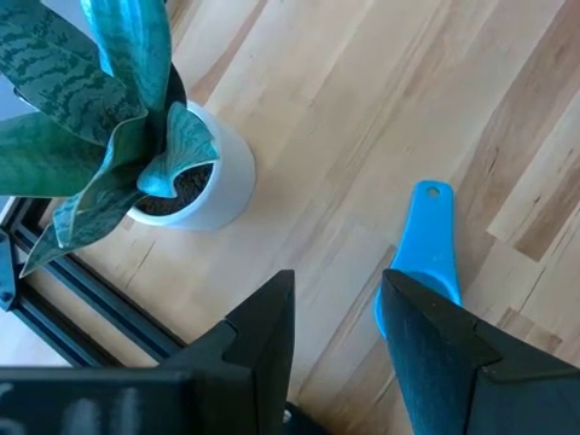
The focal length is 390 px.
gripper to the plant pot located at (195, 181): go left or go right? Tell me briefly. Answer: Left, no doubt.
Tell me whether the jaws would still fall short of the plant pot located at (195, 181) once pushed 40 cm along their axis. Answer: no
